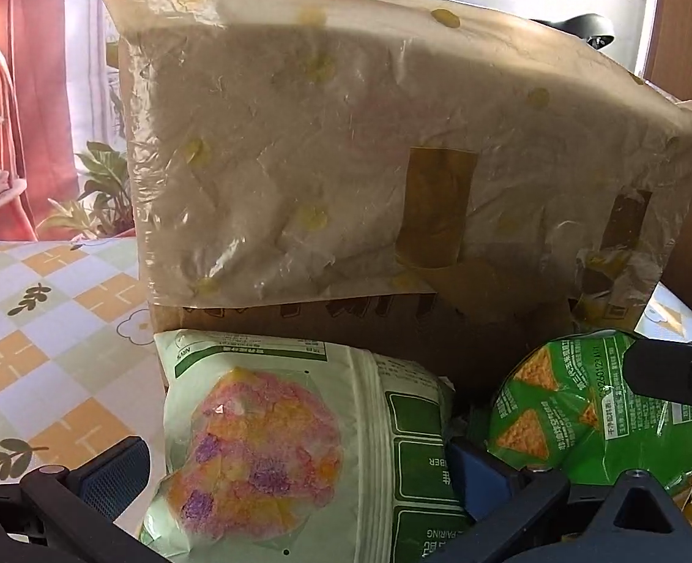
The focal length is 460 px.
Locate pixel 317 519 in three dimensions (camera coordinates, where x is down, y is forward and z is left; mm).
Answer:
(59, 103, 6)

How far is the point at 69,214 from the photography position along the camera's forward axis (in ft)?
2.458

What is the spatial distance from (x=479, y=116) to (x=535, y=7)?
47.09 inches

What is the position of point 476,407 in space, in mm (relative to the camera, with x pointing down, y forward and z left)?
(74, 264, -80)

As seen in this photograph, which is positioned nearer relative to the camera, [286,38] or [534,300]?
[286,38]

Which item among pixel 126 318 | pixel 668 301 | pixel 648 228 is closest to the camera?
pixel 648 228

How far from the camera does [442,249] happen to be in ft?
0.643

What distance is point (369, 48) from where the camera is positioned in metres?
0.143

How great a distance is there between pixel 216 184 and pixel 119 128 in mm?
786

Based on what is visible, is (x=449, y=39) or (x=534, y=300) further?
(x=534, y=300)

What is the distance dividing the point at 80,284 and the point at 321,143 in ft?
0.967

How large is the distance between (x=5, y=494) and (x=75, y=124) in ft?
2.682

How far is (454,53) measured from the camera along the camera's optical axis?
0.145 m

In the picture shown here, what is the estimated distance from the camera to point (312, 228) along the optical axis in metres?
0.178

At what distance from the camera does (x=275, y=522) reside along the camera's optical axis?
100mm

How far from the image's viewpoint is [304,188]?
0.554 ft

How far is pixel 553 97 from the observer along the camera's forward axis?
6.20 inches

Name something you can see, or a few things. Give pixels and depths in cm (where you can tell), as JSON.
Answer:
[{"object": "bright green chip bag", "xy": [590, 410]}, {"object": "crinkled plastic bag", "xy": [364, 165], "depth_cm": 16.8}]
